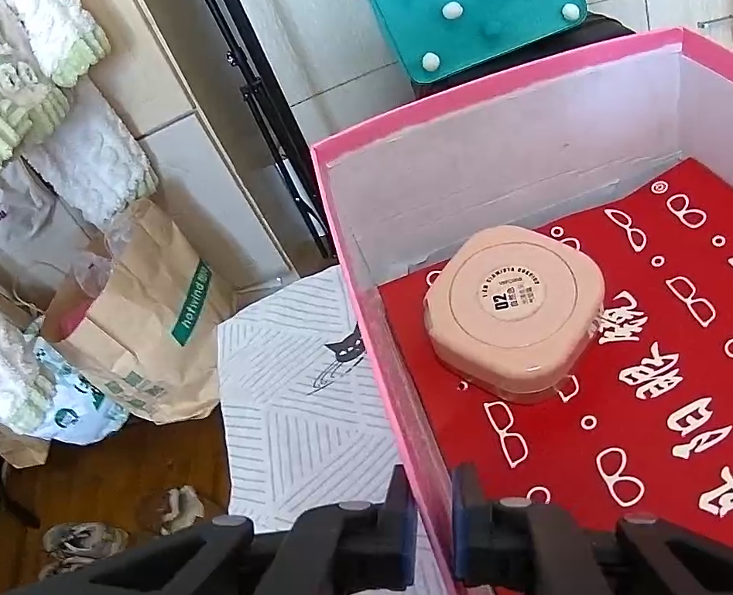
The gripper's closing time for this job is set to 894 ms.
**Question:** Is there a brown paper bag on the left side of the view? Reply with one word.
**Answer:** Yes

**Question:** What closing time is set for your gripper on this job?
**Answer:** The gripper's closing time is set to 894 ms.

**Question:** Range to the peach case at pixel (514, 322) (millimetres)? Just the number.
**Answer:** 242

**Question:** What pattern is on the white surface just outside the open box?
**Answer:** It has groups of thin grey diagonal lines running in different directions, along with a black cat design.

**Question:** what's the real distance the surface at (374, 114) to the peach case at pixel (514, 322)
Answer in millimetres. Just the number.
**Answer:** 831

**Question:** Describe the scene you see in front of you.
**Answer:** An open box with pink edges and a red printed base holds a peach-coloured case with rounded corners, and your dark gripper fingers are at the bottom of the view. The box rests near a white patterned surface, with a brown paper bag, fluffy fabric and shoes off to the left. A teal item with white knobs is behind the box.

